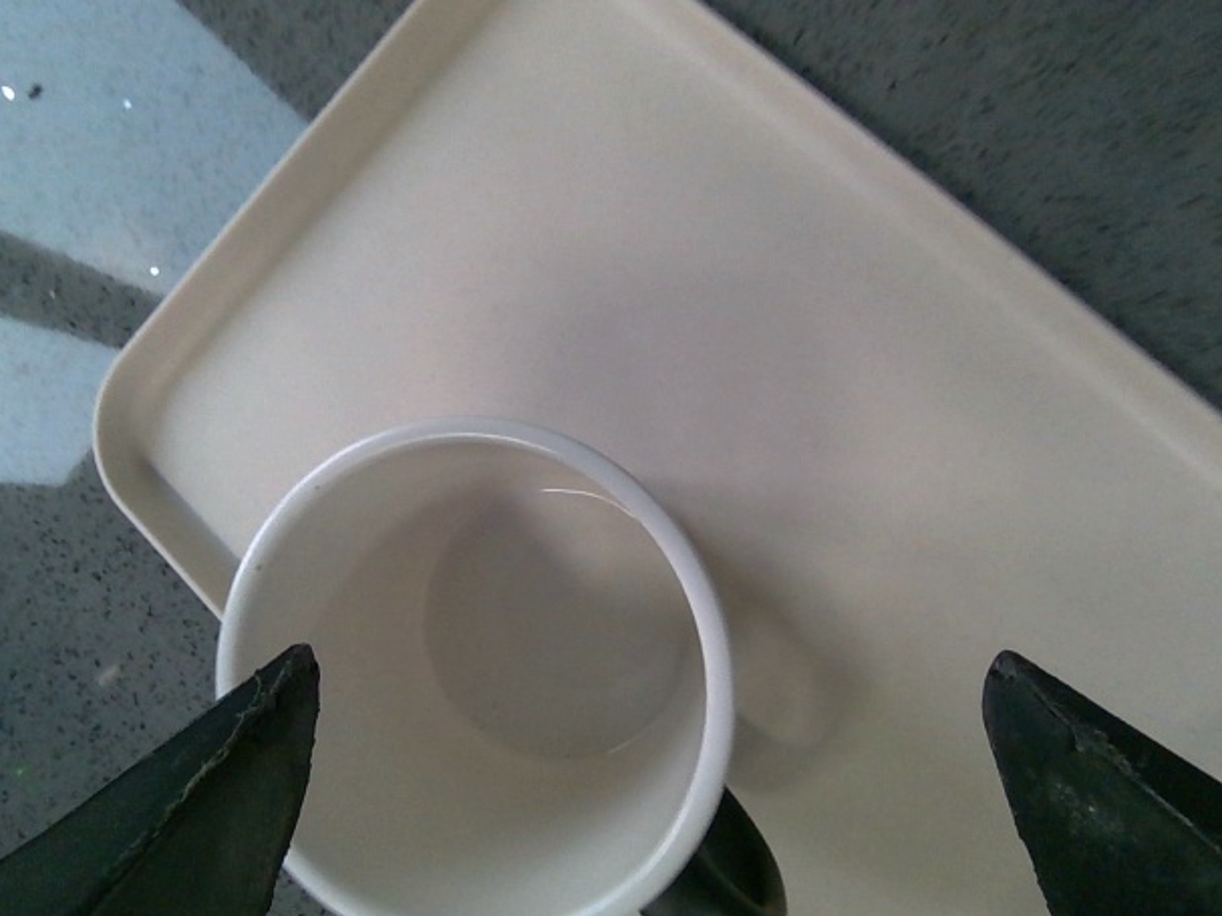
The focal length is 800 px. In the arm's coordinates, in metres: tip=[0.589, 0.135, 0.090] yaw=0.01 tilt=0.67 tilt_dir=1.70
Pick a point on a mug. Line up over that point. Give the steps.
Mug: at (512, 623)
Going straight down, the gripper lands at: (654, 640)
Gap right in the picture ≈ -0.039 m
Gap up in the picture ≈ 0.003 m
Picture right, in the arm's axes = (cos(yaw), sin(yaw)) = (cos(0.01), sin(0.01)) = (1.000, 0.010)
Picture up, in the arm's axes = (-sin(yaw), cos(yaw)) = (-0.010, 1.000)
Move = gap right × picture right + gap up × picture up = -0.039 × (1.000, 0.010) + 0.003 × (-0.010, 1.000) = (-0.039, 0.003) m
Target = tip + move = (0.589, 0.135) + (-0.039, 0.003) = (0.550, 0.138) m
Length of the move = √((-0.039)² + 0.003²) = 0.039 m
Already lined up (within 0.02 m)? 0.039 ≥ 0.02, so no
